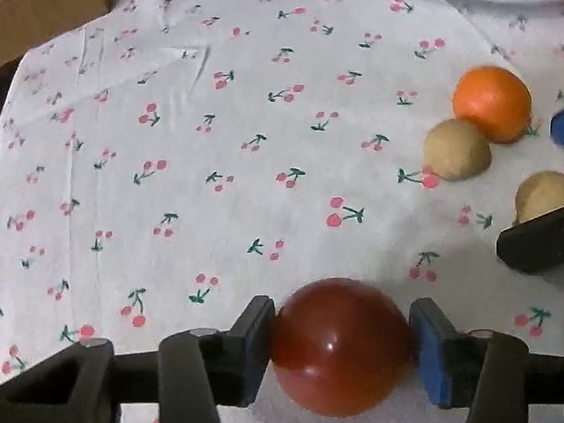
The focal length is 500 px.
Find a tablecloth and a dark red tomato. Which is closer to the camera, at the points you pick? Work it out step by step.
Tablecloth: at (204, 130), depth ≈ 24.3 cm
Dark red tomato: at (338, 345), depth ≈ 12.6 cm
Compare the depths: 12.6 < 24.3
Closer to the camera: dark red tomato
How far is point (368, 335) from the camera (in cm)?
12.8
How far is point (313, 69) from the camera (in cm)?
25.8
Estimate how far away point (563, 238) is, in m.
0.141
